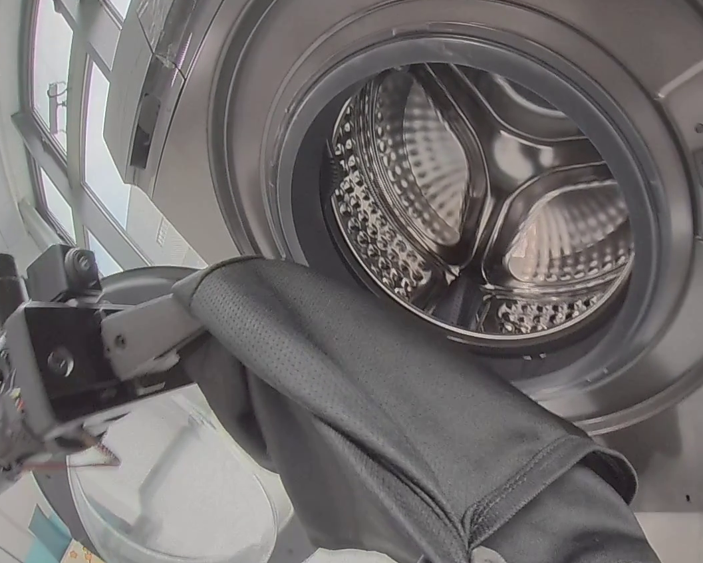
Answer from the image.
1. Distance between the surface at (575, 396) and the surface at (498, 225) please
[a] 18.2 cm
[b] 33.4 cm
b
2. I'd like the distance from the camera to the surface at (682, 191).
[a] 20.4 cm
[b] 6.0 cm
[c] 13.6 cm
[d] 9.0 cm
c
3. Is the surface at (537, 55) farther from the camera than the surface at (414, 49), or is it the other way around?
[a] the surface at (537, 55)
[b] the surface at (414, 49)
b
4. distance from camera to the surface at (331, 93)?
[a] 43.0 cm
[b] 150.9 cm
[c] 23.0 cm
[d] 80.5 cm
c
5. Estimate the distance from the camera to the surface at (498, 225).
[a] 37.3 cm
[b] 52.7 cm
b
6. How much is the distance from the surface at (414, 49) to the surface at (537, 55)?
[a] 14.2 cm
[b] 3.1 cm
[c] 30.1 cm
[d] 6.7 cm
d
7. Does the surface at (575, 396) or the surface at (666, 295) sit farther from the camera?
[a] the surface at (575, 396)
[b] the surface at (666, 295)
a
